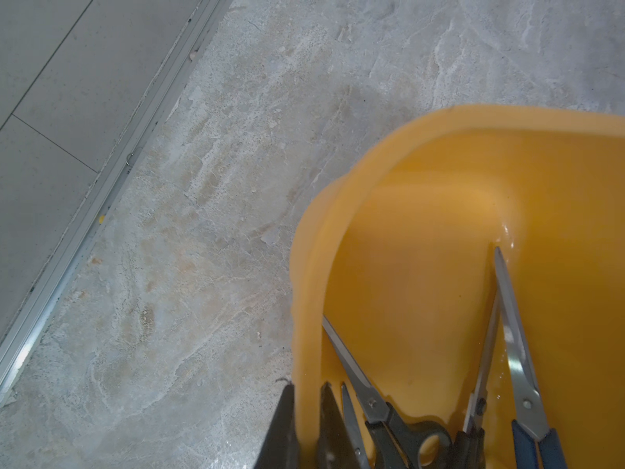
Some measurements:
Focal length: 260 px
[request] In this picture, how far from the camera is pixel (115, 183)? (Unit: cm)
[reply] 26.0 centimetres.
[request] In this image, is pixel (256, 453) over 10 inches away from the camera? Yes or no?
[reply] No.
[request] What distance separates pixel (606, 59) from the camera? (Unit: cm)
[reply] 28.1 centimetres.
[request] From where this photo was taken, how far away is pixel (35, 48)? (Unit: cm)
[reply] 22.4 centimetres.
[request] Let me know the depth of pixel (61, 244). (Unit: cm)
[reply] 27.0 centimetres.
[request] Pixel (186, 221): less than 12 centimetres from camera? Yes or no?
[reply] No.
